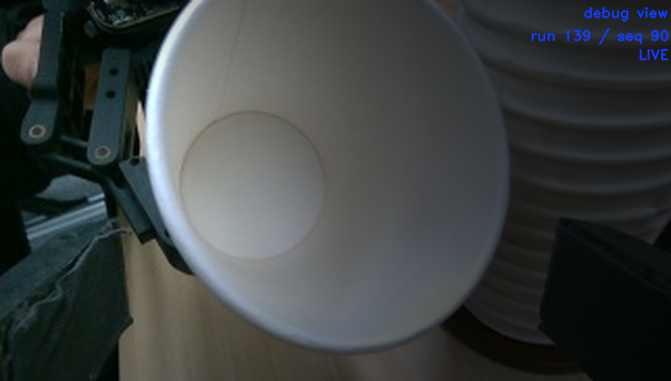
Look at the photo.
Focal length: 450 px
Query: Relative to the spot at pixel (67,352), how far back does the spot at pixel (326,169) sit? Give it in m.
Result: 0.101 metres
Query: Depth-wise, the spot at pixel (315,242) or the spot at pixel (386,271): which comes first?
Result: The spot at pixel (386,271)
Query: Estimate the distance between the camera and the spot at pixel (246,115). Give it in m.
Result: 0.156 metres
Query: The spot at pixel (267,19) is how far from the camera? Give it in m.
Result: 0.112 metres
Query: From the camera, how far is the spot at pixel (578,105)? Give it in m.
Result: 0.132 metres
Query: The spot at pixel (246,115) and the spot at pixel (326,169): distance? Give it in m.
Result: 0.035 metres
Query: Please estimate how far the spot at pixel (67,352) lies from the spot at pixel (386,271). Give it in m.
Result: 0.086 metres
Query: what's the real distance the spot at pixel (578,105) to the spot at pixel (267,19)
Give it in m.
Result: 0.088 metres
